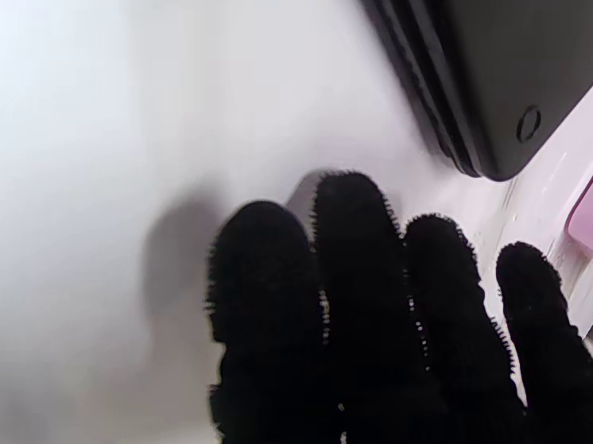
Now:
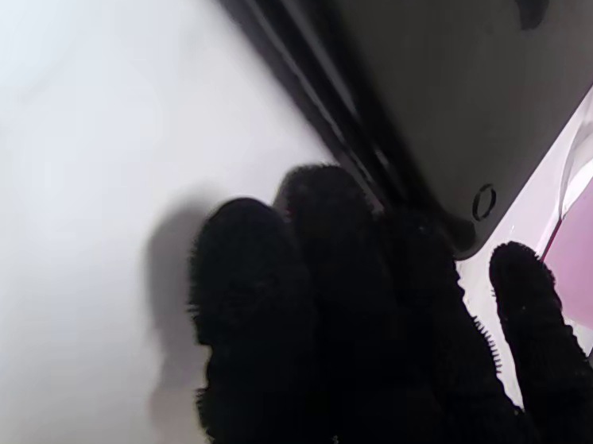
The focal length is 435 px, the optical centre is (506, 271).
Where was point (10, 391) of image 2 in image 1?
[186, 191]
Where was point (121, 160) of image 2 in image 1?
[290, 7]
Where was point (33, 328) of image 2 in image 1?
[210, 141]
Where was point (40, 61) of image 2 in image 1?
out of view
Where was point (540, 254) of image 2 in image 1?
[582, 189]
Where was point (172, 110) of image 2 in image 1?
out of view
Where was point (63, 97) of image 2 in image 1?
out of view
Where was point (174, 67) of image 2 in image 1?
out of view
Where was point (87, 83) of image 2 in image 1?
out of view
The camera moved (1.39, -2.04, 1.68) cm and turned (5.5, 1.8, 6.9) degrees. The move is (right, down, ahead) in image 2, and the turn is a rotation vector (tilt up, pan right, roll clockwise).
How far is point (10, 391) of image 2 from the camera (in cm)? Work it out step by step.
Match in image 1: (186, 191)
Lens distortion: too large to triangulate
Depth by eye ≈ 7.3 cm
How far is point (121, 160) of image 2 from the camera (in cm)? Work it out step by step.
Match in image 1: (290, 7)
Lens distortion: too large to triangulate
Depth by eye ≈ 7.4 cm
